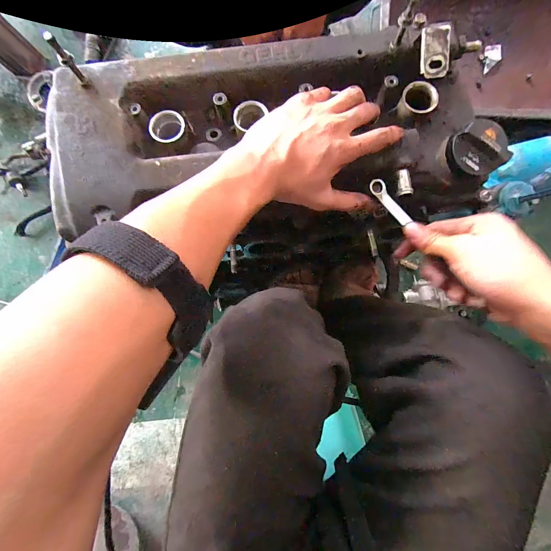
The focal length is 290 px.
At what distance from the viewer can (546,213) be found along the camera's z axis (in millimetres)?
834

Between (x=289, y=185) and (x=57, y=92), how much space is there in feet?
0.83

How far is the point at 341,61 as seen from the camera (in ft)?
0.94

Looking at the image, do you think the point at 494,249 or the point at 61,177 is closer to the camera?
the point at 494,249

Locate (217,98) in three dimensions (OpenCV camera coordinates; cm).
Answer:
(-5.8, -17.9, 29.2)

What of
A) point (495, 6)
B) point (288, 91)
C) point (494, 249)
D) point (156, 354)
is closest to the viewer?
point (156, 354)

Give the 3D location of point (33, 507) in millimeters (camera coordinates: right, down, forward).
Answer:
(-69, 66, 81)

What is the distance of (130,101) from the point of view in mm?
290

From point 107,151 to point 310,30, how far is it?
471 millimetres

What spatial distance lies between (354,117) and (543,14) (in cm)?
100.2

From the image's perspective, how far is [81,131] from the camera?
0.28m

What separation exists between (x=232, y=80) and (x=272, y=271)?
0.728 feet

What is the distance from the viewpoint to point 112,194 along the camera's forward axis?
292mm

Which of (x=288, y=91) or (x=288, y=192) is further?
(x=288, y=91)

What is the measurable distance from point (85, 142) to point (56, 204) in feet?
0.24

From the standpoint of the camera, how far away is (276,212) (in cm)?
37.9

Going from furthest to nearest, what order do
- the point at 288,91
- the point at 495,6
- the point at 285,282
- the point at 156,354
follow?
the point at 495,6
the point at 285,282
the point at 288,91
the point at 156,354

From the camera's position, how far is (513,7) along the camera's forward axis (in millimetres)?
781

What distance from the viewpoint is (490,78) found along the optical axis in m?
0.85

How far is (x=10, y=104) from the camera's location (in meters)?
0.90

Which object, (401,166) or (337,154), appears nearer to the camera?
(337,154)

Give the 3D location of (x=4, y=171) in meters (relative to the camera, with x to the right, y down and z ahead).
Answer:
(-0.823, -0.317, 0.872)
